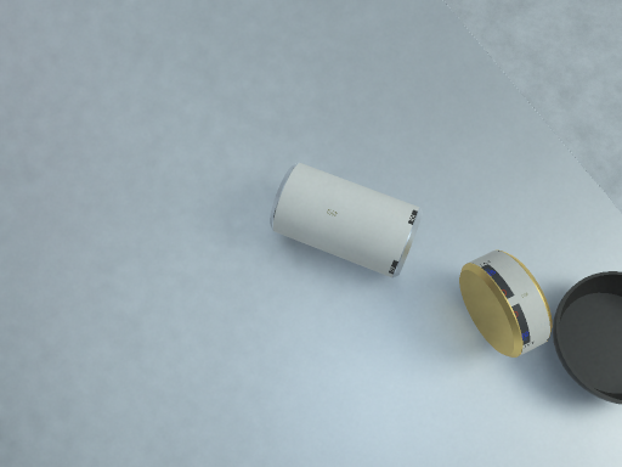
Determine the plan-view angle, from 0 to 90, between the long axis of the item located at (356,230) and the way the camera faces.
67°
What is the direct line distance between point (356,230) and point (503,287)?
0.12 m
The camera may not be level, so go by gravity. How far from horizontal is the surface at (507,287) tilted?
8°
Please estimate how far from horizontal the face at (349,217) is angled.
16°
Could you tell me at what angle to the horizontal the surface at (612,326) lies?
0°
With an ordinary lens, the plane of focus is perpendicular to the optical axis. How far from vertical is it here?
70°
